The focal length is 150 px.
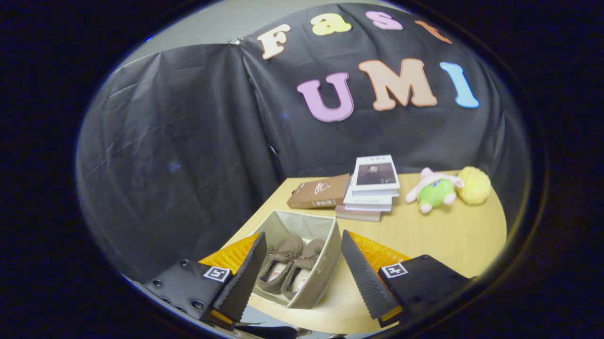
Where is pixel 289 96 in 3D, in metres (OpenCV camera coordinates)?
(-0.104, -0.600, 0.899)

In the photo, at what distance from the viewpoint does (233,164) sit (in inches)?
34.01

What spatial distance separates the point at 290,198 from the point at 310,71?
2.804 ft

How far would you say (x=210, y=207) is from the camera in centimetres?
71.0

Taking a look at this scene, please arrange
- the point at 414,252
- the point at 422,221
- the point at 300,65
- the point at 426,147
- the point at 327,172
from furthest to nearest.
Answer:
the point at 327,172 > the point at 300,65 > the point at 426,147 > the point at 422,221 > the point at 414,252

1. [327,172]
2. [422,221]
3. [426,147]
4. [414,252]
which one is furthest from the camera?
[327,172]

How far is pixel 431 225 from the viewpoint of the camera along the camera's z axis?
35.9cm

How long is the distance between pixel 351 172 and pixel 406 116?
21.62 inches

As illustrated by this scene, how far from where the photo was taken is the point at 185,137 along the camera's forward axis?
59.2 centimetres

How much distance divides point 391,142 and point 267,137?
0.835 m

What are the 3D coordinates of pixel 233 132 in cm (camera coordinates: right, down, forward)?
(-45.4, -31.1, 86.3)

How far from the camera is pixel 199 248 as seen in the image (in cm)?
59.2

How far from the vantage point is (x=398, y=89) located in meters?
0.565

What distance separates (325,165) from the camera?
1063mm

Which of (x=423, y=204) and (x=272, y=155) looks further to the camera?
(x=272, y=155)

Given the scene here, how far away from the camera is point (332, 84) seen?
73.0 cm

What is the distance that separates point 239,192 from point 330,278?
0.763m

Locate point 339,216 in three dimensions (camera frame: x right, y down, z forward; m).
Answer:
(0.126, 0.175, 0.551)

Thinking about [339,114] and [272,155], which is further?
[272,155]

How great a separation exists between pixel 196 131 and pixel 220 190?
404mm

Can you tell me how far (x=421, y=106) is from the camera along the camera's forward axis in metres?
0.547

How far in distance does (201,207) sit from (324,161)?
832 mm

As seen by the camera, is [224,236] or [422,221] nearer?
[422,221]
